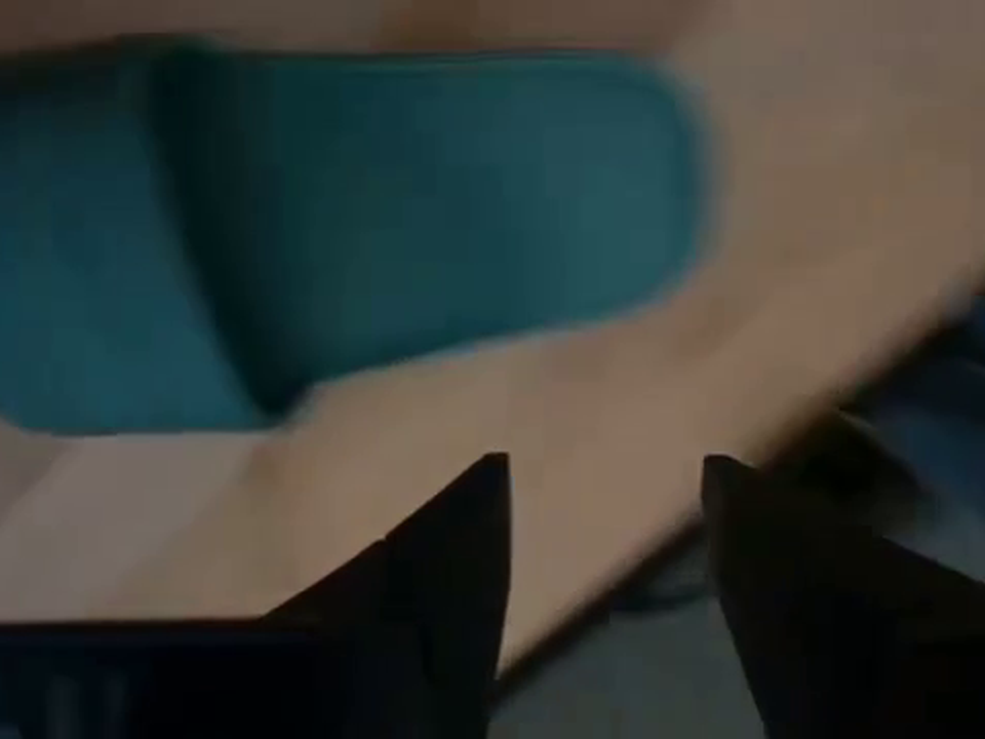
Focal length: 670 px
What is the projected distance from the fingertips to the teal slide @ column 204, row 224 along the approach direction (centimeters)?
6.4cm or so.
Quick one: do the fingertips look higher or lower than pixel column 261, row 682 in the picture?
The fingertips are higher in the picture.
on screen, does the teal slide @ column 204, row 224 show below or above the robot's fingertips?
The teal slide @ column 204, row 224 appears above the robot's fingertips in the 2D image.
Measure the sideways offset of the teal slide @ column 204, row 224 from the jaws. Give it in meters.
Estimate: 0.093m to the left.
